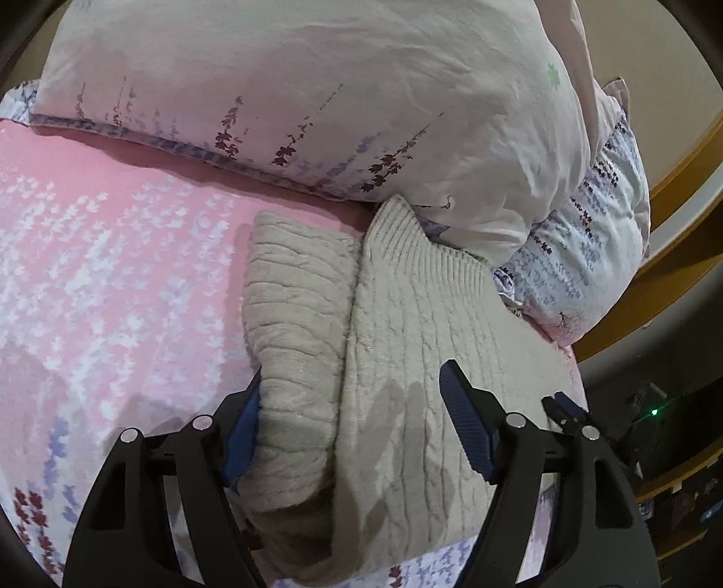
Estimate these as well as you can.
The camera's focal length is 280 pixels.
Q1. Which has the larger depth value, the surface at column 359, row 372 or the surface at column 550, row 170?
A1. The surface at column 550, row 170.

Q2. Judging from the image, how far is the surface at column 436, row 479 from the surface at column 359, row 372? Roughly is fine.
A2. 7 centimetres.

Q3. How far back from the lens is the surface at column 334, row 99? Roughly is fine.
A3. 12 centimetres.

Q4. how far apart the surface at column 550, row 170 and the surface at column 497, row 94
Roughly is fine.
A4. 10 centimetres.

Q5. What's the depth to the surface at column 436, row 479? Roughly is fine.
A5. 11 centimetres.

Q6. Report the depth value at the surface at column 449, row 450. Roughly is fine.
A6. 12 centimetres.

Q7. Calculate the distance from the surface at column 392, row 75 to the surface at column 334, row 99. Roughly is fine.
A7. 3 centimetres.

